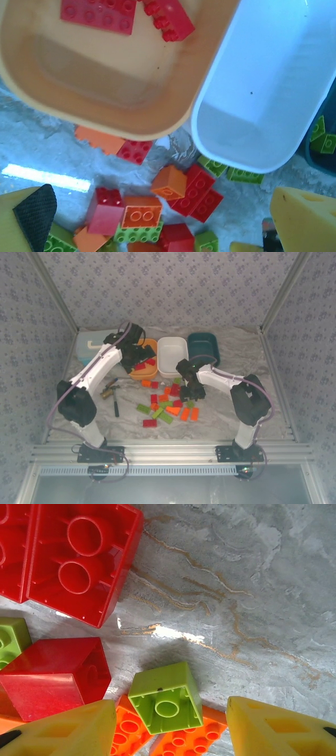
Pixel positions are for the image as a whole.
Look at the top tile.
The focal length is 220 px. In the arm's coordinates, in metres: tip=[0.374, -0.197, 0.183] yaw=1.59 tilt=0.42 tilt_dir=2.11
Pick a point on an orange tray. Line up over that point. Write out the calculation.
Orange tray: pixel (8, 65)
Going straight down, the gripper lands at: (116, 131)
Offset right in the image: about -0.072 m
Offset up in the image: about 0.054 m
Image right, in the arm's axes = (cos(yaw), sin(yaw)) = (cos(1.59), sin(1.59)) = (-0.019, 1.000)
Image up, in the arm's axes = (-sin(yaw), cos(yaw)) = (-1.000, -0.019)
Move = offset right * image right + offset up * image up = -0.072 * (-0.019, 1.000) + 0.054 * (-1.000, -0.019) = (-0.053, -0.073) m
Target = tip + move = (0.374, -0.197) + (-0.053, -0.073) = (0.321, -0.270) m
Length of the move = sqrt((-0.053)^2 + (-0.073)^2) = 0.090 m
Lined up before the move (within 0.02 m)? 0.090 >= 0.02, so no
